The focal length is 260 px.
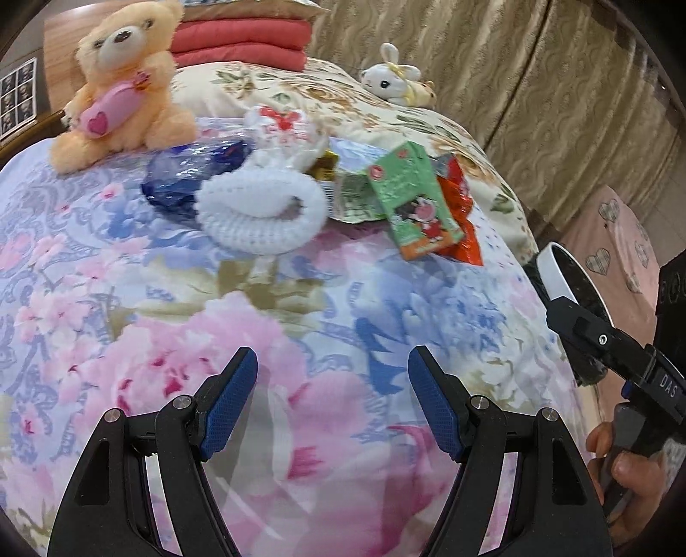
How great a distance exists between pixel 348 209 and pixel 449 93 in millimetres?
1526

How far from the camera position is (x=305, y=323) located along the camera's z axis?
14.9 cm

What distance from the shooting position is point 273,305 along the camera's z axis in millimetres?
151

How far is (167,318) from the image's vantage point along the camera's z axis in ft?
0.41

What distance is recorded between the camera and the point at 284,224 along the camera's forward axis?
0.492 feet

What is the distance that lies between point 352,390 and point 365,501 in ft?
0.20

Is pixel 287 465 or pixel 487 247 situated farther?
pixel 487 247

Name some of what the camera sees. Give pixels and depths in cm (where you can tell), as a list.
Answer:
- orange teddy bear (124, 82)
- white plush rabbit (395, 79): 60.4 cm
- blue plastic wrapper (185, 176): 15.0 cm
- white foam net (262, 210)
- white bin (558, 279): 22.5 cm
- green carton (410, 202): 19.0 cm

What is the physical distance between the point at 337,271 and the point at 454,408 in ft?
0.41

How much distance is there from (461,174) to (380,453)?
0.26m

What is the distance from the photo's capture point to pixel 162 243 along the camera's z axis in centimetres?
15.6

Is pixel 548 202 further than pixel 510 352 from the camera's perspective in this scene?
Yes

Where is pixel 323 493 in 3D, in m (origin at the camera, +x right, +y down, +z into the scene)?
(-0.003, 0.096, 0.091)

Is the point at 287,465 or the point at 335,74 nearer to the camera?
the point at 287,465

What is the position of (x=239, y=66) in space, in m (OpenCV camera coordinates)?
(-0.238, -0.560, 0.490)

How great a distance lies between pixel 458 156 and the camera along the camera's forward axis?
0.45 meters

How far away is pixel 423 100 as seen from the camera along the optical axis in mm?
730

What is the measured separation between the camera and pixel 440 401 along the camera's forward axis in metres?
0.08
